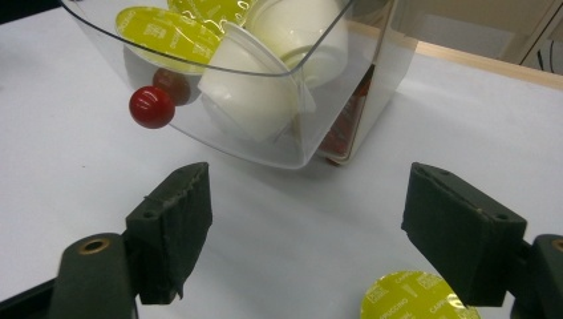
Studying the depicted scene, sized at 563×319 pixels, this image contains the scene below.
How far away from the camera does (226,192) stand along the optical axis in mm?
227

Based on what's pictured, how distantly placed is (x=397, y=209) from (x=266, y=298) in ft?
0.386

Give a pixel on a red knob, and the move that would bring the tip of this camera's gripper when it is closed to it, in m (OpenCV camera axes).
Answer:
(150, 105), offset (-0.059, -0.027, -0.001)

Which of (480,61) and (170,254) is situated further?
(480,61)

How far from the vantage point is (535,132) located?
0.941 feet

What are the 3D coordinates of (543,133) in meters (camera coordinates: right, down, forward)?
(0.262, -0.026, 0.286)

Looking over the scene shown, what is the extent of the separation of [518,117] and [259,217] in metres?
0.295

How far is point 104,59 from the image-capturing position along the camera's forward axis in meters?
0.361

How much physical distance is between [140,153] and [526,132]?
37.1 centimetres

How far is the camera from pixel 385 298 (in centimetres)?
14.8

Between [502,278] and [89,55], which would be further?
[89,55]

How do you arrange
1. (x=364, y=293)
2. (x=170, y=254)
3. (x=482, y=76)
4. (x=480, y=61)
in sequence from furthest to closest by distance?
(x=480, y=61) → (x=482, y=76) → (x=364, y=293) → (x=170, y=254)

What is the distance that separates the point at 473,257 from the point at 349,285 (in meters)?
0.126

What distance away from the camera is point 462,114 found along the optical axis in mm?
303

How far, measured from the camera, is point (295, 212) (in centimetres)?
21.6

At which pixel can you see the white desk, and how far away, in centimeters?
(80, 165), 24.2 centimeters

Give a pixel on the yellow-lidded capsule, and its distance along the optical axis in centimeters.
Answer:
(417, 297), 14.3 centimeters

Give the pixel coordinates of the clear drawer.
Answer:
(266, 142)

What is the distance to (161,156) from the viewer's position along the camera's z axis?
9.91 inches

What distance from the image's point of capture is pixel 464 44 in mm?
1903

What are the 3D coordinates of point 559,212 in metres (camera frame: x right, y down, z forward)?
(0.216, 0.041, 0.223)
